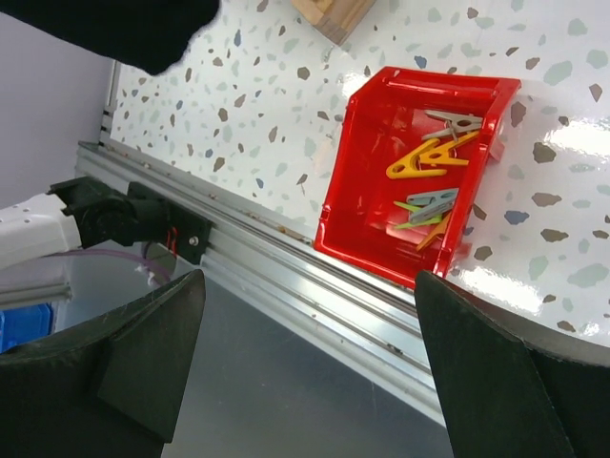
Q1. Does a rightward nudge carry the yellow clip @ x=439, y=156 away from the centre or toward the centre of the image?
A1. Away from the centre.

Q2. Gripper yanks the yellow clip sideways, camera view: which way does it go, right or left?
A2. Left.

